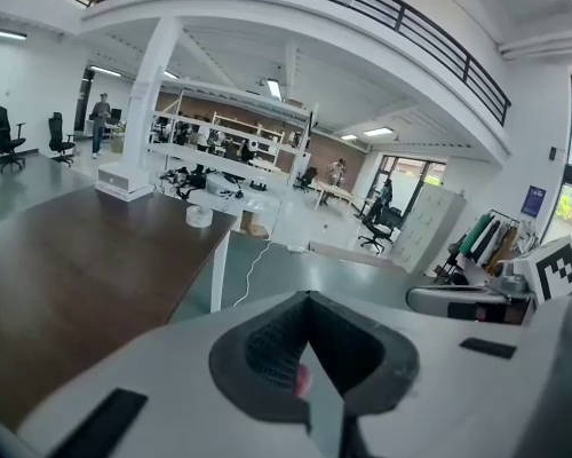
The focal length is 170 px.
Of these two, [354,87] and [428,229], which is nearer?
[354,87]

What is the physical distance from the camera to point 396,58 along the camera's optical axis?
1123mm

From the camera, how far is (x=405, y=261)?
327.7 centimetres

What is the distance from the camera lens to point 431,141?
9.848ft

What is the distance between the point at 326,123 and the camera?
4861 mm

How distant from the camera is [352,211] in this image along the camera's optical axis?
5.698 meters

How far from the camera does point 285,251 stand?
2152mm

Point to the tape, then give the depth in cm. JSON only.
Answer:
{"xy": [199, 218], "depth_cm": 67.9}

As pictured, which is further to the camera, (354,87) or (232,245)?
(354,87)

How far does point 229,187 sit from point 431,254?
392.9 centimetres

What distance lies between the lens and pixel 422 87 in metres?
1.240

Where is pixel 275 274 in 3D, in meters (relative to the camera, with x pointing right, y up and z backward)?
(-0.113, -0.459, -1.740)

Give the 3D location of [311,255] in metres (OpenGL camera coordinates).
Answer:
(0.332, -0.355, -2.229)

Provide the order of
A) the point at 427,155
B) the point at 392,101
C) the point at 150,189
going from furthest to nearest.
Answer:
the point at 427,155, the point at 392,101, the point at 150,189

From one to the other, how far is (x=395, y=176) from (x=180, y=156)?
6.096m

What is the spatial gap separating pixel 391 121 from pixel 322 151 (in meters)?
2.437

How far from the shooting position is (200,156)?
2.056 metres

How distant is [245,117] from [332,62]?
4284 millimetres
